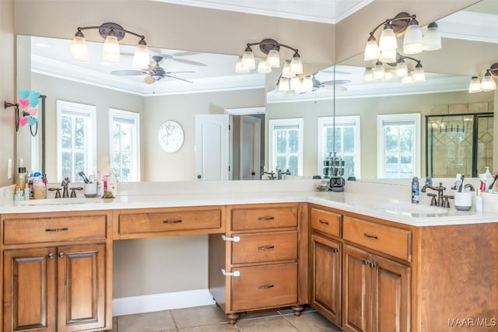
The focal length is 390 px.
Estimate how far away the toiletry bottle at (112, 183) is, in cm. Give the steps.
Opposite edges: (112, 171), (112, 195)
Real span ≈ 17.4 cm
Span in the image = 195 − 171 = 24 px
Depth = focal length × real span ÷ span in the image = 390 × 17.4 ÷ 24 = 282.7 cm
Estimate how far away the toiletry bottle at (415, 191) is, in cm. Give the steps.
Opposite edges: (415, 176), (415, 203)
Real span ≈ 16.9 cm
Span in the image = 203 − 176 = 27 px
Depth = focal length × real span ÷ span in the image = 390 × 16.9 ÷ 27 = 244.1 cm
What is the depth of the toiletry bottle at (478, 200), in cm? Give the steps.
Opposite edges: (479, 189), (479, 212)
Real span ≈ 12.0 cm
Span in the image = 212 − 189 = 23 px
Depth = focal length × real span ÷ span in the image = 390 × 12.0 ÷ 23 = 203.5 cm
